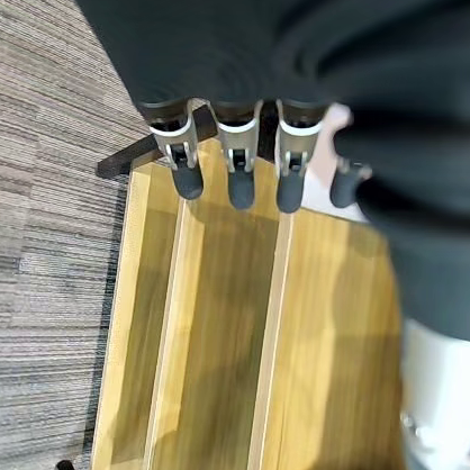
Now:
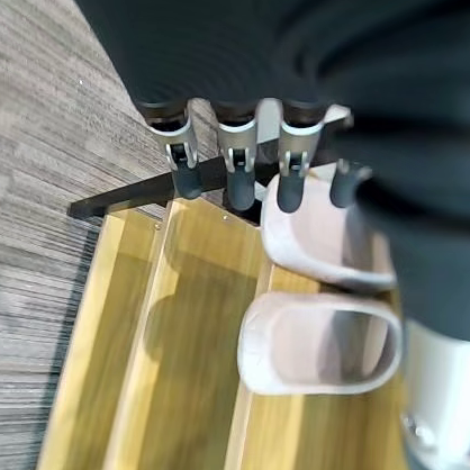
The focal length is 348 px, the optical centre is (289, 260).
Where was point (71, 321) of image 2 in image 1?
[113, 278]
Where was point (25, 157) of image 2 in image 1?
[47, 121]
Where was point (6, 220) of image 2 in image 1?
[40, 187]
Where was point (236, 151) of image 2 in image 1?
on the gripper
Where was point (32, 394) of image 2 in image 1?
[87, 345]
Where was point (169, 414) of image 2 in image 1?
[206, 360]
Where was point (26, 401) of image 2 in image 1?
[82, 352]
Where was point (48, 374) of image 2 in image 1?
[99, 328]
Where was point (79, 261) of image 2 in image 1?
[113, 221]
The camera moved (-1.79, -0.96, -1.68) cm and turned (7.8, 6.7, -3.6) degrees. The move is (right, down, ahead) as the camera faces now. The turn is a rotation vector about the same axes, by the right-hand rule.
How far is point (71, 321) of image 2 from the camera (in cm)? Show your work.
In image 1: (113, 278)
Lens distortion: small
Without the rotation = (113, 278) rotated by (-7.8, -6.7, 3.6) degrees = (53, 316)
Disparity in x = 53 - 71 = -18 px
Pixels from centre = 53 - 289 = -236 px
Depth = (focal length · move right - pixels from centre · move ahead) / disparity = (348 · (-1.79) - (-236) · (-1.68)) / (-18) = (-622.92 - 396.48) / (-18) = -1019.4 / (-18) = 56.6 cm
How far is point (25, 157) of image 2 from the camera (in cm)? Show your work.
In image 1: (47, 121)
Lens distortion: small
Without the rotation = (47, 121) rotated by (-7.8, -6.7, 3.6) degrees = (4, 147)
Disparity in x = 4 - 25 = -21 px
Pixels from centre = 4 - 289 = -285 px
Depth = (focal length · move right - pixels from centre · move ahead) / disparity = (348 · (-1.79) - (-285) · (-1.68)) / (-21) = (-622.92 - 478.8) / (-21) = -1101.72 / (-21) = 52.5 cm
